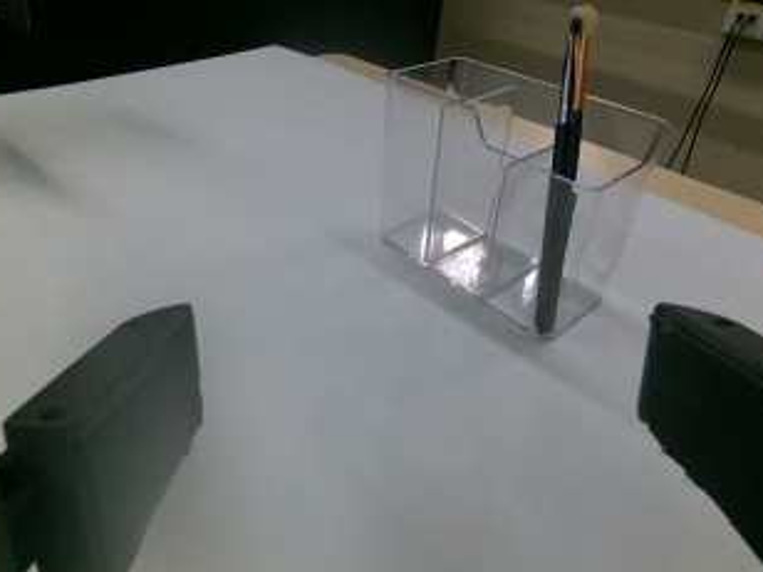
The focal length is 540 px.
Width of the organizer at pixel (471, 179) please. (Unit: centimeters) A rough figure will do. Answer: approx. 13 centimeters
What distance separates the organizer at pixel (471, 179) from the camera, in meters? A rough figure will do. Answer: approx. 0.26 meters
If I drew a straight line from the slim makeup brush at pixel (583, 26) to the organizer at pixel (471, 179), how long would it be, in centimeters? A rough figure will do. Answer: approx. 9 centimeters
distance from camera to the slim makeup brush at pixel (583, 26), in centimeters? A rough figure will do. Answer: approx. 25 centimeters
